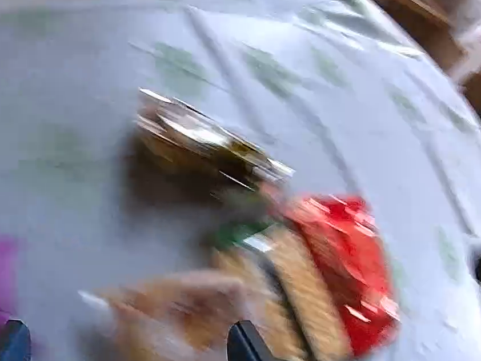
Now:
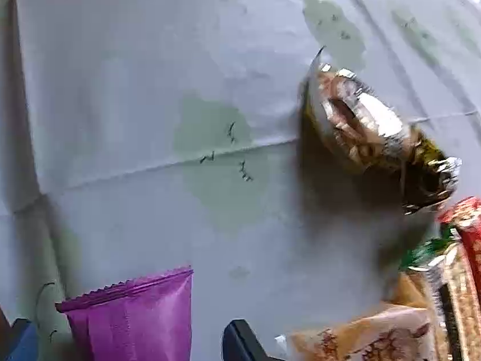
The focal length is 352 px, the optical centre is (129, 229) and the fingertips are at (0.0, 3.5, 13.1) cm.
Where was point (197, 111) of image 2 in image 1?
[51, 131]
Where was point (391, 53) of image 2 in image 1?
[234, 86]
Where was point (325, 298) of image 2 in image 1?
[137, 266]
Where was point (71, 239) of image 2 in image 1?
out of view
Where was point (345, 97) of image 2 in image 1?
[169, 117]
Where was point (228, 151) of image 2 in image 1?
[69, 159]
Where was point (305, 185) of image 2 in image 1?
[130, 185]
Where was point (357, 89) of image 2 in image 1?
[186, 112]
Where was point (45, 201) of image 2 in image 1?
out of view
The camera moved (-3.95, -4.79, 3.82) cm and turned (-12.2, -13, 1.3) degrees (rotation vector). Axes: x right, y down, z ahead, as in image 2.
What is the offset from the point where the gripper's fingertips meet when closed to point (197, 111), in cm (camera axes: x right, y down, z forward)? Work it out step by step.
Same point in image 1: (51, 131)
Lens distortion: too large to triangulate
Estimated depth ≈ 15.8 cm
Right of the camera ≈ 3.3 cm
Down from the camera ≈ -5.6 cm
From the fingertips = (right, down, depth) − fingertips = (3.3, -5.6, 15.8) − (0.0, 3.5, 13.1) = (3.3, -9.1, 2.7) cm
Between the fingers? no
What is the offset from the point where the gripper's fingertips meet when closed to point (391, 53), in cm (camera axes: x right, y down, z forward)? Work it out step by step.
Same point in image 1: (234, 86)
Lens distortion: too large to triangulate
Estimated depth ≈ 16.2 cm
Right of the camera ≈ 17.3 cm
Down from the camera ≈ -11.7 cm
From the fingertips = (right, down, depth) − fingertips = (17.3, -11.7, 16.2) − (0.0, 3.5, 13.1) = (17.3, -15.2, 3.1) cm
Between the fingers? no
